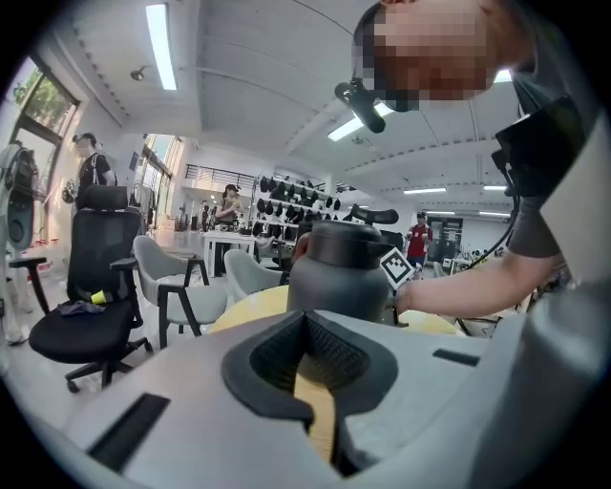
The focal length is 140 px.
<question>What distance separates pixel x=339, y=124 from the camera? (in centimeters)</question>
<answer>214.2</answer>
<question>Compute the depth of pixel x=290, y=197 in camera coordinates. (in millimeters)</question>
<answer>2960</answer>
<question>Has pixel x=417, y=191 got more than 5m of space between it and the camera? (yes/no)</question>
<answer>no</answer>
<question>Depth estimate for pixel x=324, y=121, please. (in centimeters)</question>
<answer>193.6</answer>
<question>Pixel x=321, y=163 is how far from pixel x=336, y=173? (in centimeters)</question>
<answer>61.9</answer>
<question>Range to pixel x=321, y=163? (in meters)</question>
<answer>3.670</answer>
